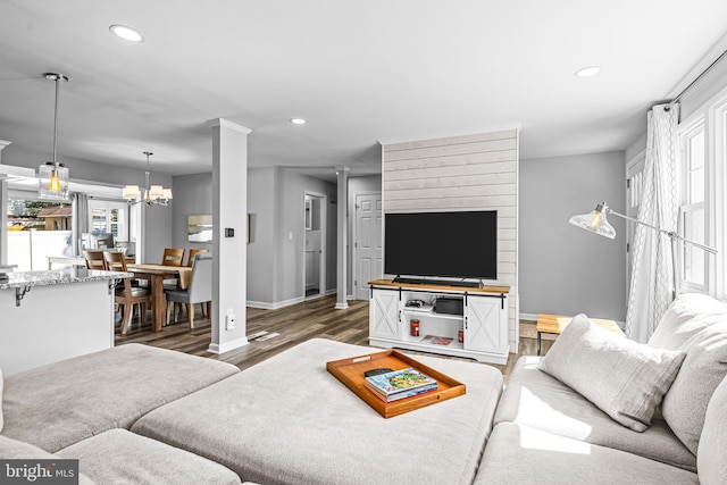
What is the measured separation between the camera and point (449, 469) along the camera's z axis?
1134 mm

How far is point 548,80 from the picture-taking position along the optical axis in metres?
2.88

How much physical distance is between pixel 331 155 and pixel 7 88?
3.40 m

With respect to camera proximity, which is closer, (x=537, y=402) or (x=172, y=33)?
(x=537, y=402)

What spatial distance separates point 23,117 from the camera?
388cm

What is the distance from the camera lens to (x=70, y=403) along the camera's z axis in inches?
60.8

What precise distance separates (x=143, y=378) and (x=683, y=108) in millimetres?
4157

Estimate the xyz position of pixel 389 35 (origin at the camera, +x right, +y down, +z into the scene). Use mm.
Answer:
(151, -1220, 2271)

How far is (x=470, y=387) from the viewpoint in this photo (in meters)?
1.74

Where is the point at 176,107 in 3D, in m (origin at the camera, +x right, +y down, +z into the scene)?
(-1.72, -1.24, 3.54)

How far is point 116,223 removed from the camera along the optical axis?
305 inches

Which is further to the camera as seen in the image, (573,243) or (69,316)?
(573,243)

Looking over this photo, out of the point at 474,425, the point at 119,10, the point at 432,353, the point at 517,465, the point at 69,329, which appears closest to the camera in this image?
the point at 517,465

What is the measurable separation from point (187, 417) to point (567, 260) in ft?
17.0

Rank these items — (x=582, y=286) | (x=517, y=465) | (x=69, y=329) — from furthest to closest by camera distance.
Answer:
(x=582, y=286)
(x=69, y=329)
(x=517, y=465)

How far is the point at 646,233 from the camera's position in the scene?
348cm

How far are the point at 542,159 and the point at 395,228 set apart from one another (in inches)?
104

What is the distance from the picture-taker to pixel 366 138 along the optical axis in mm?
4555

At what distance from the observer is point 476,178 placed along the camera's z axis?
411cm

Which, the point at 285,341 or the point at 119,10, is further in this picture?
the point at 285,341

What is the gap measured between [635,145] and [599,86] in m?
2.05

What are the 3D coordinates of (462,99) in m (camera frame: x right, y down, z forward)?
(0.85, -1.22, 3.28)

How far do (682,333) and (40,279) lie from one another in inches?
152
